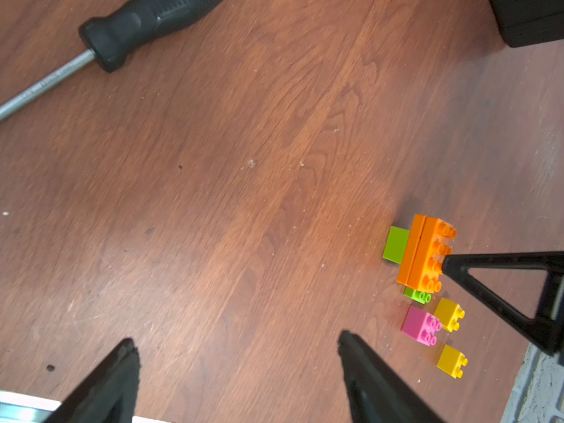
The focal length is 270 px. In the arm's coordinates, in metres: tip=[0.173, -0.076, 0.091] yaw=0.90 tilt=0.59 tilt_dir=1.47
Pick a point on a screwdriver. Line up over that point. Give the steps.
Screwdriver: pixel (155, 7)
Spot straight below the gripper: (174, 253)
Error right in the picture ≈ -0.009 m
Error up in the picture ≈ 0.126 m
Picture right, in the arm's axes = (cos(yaw), sin(yaw)) = (cos(0.90), sin(0.90)) = (0.622, 0.783)
Picture up, in the arm's axes = (-sin(yaw), cos(yaw)) = (-0.783, 0.622)
Move = error right * picture right + error up * picture up = -0.009 * (0.622, 0.783) + 0.126 * (-0.783, 0.622) = (-0.104, 0.071) m
Goal = tip + move = (0.173, -0.076) + (-0.104, 0.071) = (0.069, -0.005) m
Length of the move = sqrt((-0.104)^2 + 0.071^2) = 0.126 m
Already lined up (within 0.02 m)? 0.126 >= 0.02, so no
